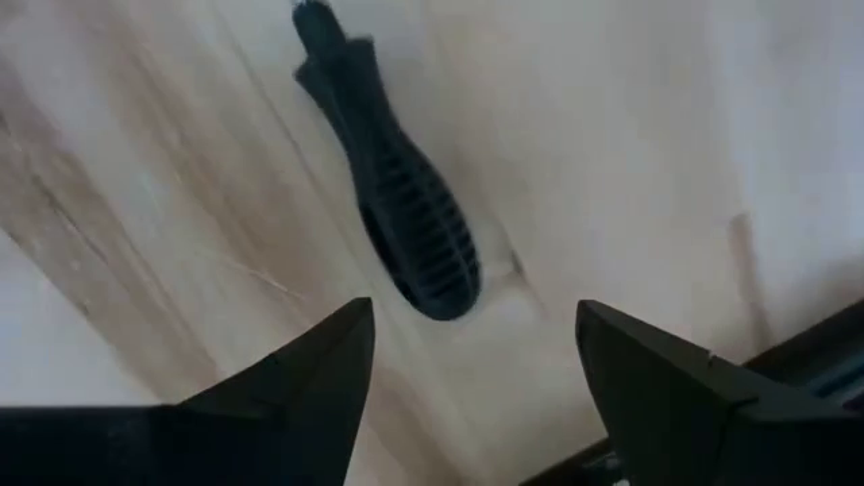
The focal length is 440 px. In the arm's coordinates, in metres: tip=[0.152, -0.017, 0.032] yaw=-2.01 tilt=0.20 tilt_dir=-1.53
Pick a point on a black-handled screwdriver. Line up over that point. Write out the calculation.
Black-handled screwdriver: pixel (404, 222)
Where the gripper would land: (461, 290)
Error right in the picture ~ -0.016 m
Error up in the picture ~ 0.020 m
Picture right, in the arm's axes = (cos(yaw), sin(yaw)) = (cos(-2.01), sin(-2.01)) = (-0.425, -0.905)
Picture up, in the arm's axes = (-sin(yaw), cos(yaw)) = (0.905, -0.425)
Move = error right * picture right + error up * picture up = -0.016 * (-0.425, -0.905) + 0.020 * (0.905, -0.425) = (0.025, 0.006) m
New position = tip + move = (0.152, -0.017) + (0.025, 0.006) = (0.177, -0.011) m
Distance to move = sqrt(0.025**2 + 0.006**2) = 0.026 m
Lined up already (within 0.02 m)? 0.026 >= 0.02, so no
